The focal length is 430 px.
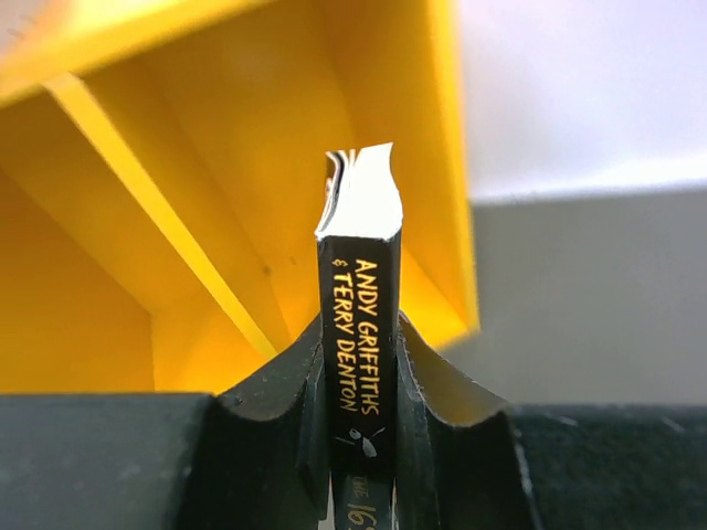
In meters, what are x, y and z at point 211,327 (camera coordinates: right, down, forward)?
(-0.173, 0.072, 0.505)

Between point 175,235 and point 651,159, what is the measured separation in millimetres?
507

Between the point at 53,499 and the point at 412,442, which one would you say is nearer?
the point at 53,499

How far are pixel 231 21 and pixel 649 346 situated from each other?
0.473 m

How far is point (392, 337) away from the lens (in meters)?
0.099

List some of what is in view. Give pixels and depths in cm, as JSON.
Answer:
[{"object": "thin black-spined book", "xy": [359, 276], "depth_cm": 9.4}]

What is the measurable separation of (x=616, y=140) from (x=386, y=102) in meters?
0.296

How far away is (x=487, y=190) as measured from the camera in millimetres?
544

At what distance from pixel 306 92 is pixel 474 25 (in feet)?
0.577

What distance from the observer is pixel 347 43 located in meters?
0.363

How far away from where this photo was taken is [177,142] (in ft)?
1.130

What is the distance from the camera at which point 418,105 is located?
0.280m

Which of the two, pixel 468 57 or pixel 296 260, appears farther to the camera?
pixel 296 260

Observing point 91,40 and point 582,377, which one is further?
point 582,377

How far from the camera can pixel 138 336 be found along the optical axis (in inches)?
18.88

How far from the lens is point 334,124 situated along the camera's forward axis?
47.7 cm

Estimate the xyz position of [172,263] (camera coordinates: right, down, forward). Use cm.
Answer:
(-21.8, -0.3, 50.3)

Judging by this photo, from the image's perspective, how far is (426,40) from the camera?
8.99 inches
